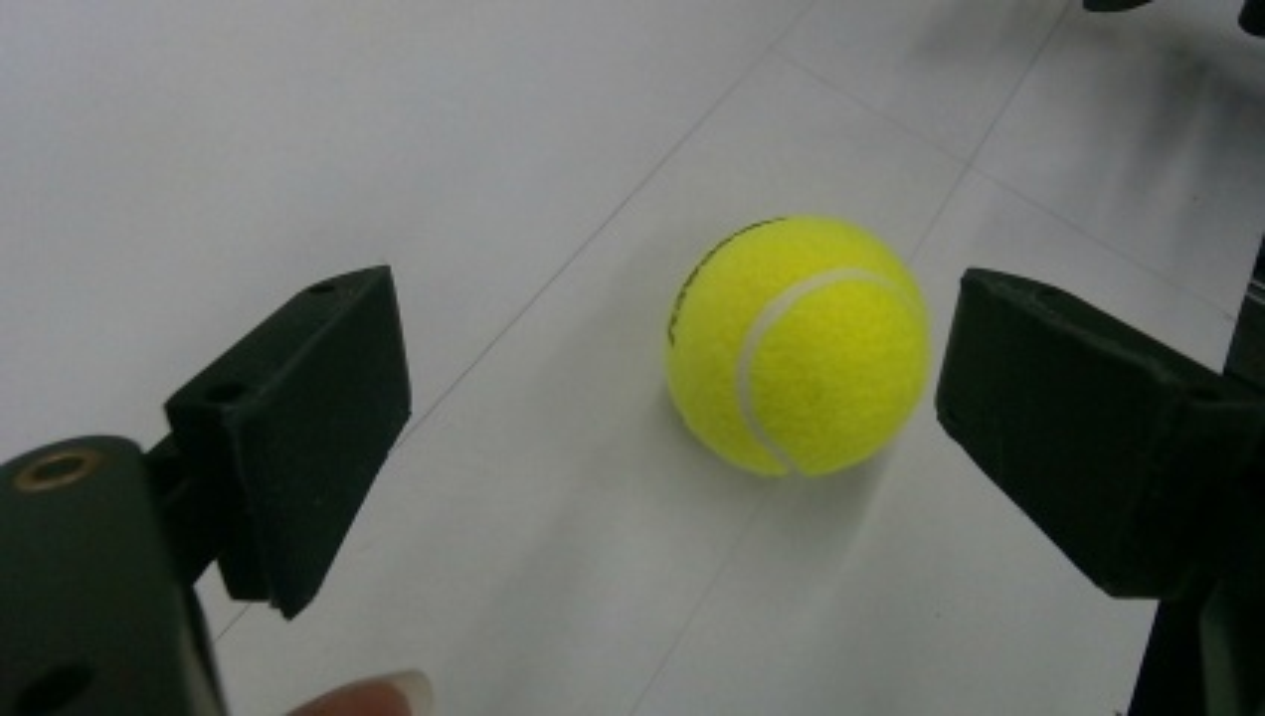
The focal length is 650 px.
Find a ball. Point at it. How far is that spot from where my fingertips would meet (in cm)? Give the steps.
Where the fingertips would meet: at (661, 330), depth ≈ 10.8 cm
Ball: at (801, 347), depth ≈ 14.1 cm
Forward = object depth - fingertip depth = 14.1 - 10.8 = 3.3 cm
Right of the fingertips ≈ 3.2 cm
Down from the fingertips ≈ 0.2 cm
Distance = sqrt(forward^2 + right^2 + down^2) = sqrt(3.3^2 + 3.2^2 + 0.2^2) = 4.6 cm
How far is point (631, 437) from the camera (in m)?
0.190
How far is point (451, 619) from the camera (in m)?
0.163
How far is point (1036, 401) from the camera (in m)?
0.079
